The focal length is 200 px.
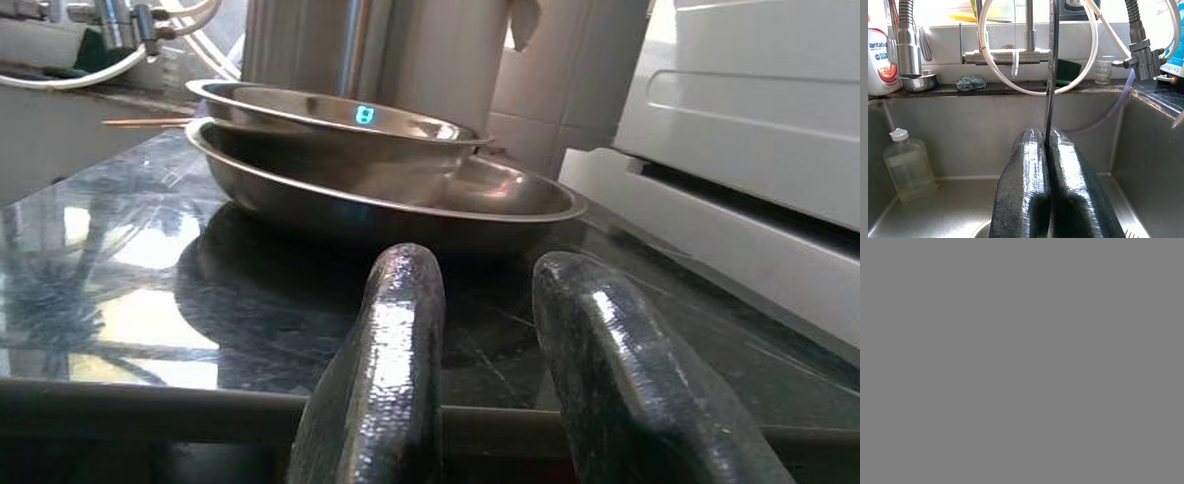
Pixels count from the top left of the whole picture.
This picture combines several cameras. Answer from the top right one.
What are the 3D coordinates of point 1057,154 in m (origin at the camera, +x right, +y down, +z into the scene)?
(0.011, 0.013, 0.071)

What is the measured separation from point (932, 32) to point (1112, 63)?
1.255ft

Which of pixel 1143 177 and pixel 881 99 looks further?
pixel 881 99

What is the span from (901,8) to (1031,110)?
0.28 m

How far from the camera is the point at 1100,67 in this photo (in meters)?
0.42

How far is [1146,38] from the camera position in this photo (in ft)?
0.85

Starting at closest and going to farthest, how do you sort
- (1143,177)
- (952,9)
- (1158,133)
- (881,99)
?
(1158,133)
(1143,177)
(881,99)
(952,9)

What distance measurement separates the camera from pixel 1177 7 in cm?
28.6

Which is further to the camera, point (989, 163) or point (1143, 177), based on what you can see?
point (989, 163)

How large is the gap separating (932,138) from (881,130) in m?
0.10

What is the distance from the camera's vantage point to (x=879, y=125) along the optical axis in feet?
1.34

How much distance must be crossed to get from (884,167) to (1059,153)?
18.87 inches

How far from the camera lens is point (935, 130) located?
460 mm

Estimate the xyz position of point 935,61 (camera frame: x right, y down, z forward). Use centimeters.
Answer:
(-21.3, -13.1, 44.8)

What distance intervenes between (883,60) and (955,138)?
8.69 inches

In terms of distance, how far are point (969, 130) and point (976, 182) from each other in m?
0.14

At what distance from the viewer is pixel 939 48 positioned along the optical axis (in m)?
0.44

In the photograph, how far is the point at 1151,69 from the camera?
26.9 cm

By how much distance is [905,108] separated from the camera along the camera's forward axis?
43.3cm

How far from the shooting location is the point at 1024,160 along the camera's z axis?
0.07 meters

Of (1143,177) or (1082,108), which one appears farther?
(1082,108)

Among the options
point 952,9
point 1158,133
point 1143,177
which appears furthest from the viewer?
point 952,9

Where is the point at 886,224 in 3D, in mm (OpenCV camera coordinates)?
(-289, 216, 396)
